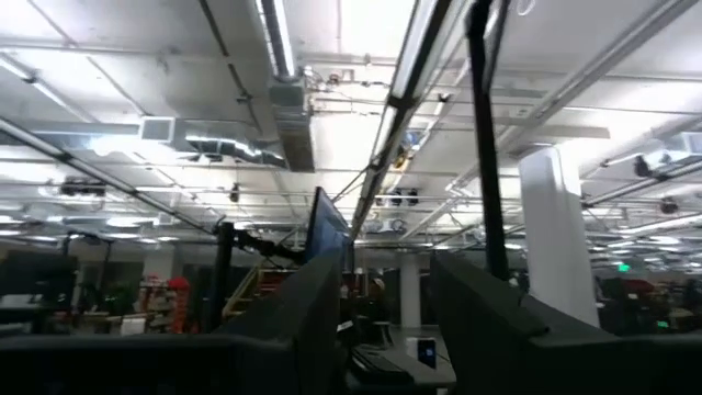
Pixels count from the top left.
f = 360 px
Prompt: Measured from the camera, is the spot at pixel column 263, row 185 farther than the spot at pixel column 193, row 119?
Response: yes

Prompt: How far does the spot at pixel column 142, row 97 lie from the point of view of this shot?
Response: 10.6 feet

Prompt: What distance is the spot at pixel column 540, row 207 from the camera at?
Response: 11.9 feet

